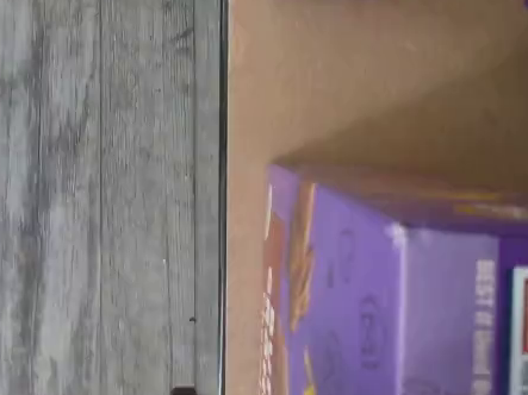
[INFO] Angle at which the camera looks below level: 84°
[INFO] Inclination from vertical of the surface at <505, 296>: 87°
